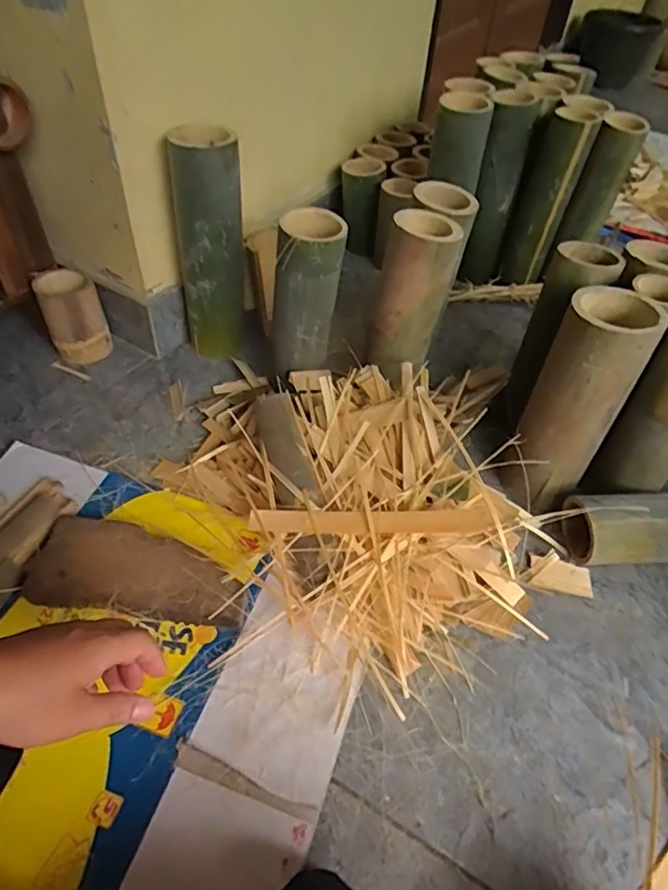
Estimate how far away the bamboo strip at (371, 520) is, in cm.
63.9
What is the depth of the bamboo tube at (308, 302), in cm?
76.9
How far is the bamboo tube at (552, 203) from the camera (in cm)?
101.1
